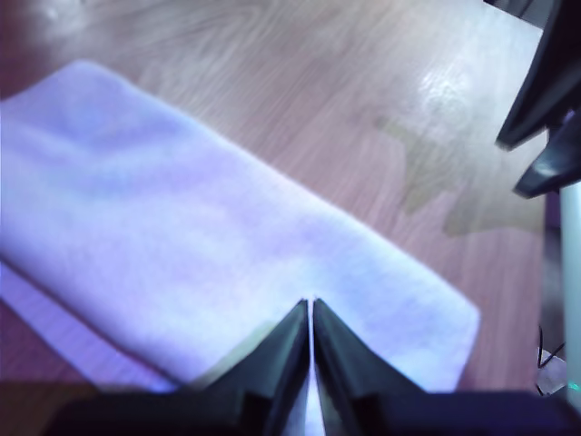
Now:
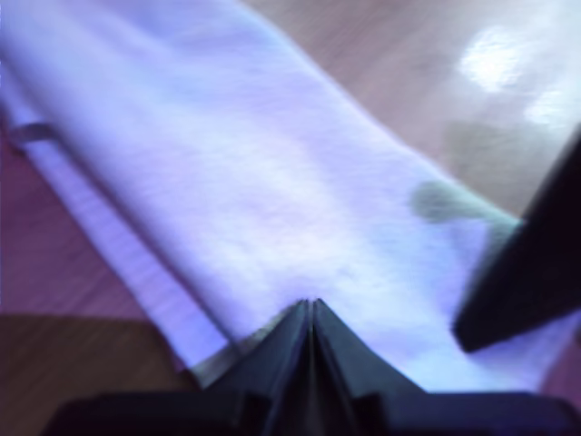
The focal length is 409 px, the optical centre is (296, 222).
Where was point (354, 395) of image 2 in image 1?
on the gripper
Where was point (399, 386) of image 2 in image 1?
on the gripper
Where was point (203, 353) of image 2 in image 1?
hidden
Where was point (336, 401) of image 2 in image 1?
on the gripper
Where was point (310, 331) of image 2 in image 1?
on the gripper
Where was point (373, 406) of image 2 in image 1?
on the gripper
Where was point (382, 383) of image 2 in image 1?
on the gripper
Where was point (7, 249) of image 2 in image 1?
out of view
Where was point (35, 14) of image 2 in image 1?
out of view
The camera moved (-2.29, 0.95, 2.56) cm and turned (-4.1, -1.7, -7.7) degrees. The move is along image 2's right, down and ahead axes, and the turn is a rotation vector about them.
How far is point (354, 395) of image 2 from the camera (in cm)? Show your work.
In image 1: it moves with the camera, so can't triangulate
Depth ≈ 7.6 cm
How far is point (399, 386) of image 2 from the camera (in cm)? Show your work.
In image 1: it moves with the camera, so can't triangulate
Depth ≈ 8.0 cm
